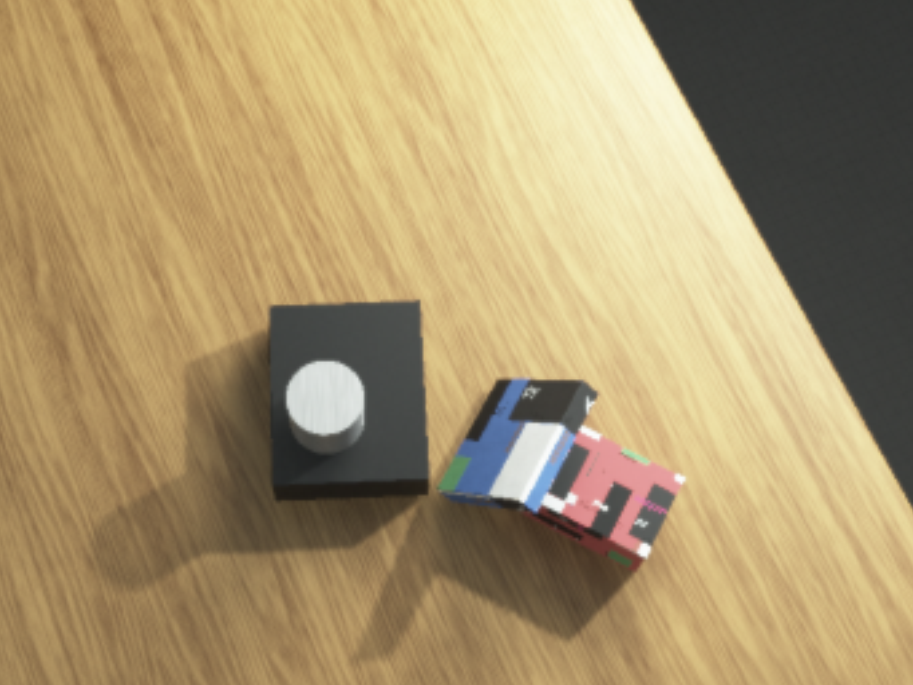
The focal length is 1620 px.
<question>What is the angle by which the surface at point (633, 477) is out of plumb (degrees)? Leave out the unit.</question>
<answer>90</answer>
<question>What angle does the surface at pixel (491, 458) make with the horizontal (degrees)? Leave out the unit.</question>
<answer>52</answer>
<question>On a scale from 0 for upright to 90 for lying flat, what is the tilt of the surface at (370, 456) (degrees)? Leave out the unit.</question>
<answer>90</answer>
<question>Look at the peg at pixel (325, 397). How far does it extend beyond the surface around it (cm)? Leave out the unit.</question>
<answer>4</answer>
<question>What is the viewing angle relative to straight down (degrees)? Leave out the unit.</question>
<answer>21</answer>
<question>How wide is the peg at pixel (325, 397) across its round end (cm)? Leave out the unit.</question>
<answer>4</answer>
